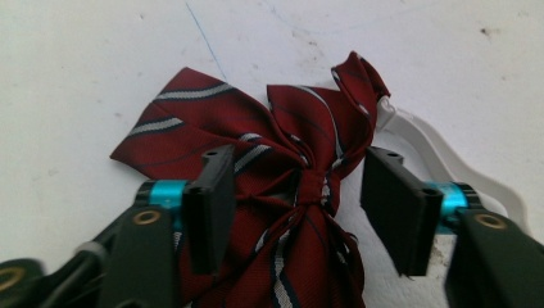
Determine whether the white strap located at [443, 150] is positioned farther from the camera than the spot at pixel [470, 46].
No

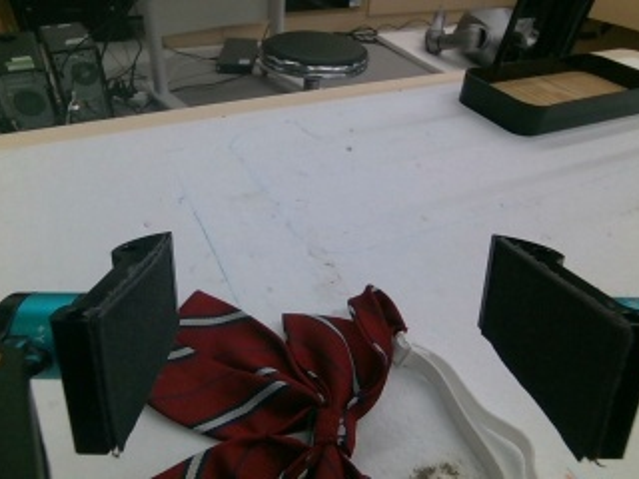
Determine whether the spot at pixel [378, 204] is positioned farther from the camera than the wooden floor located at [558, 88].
No

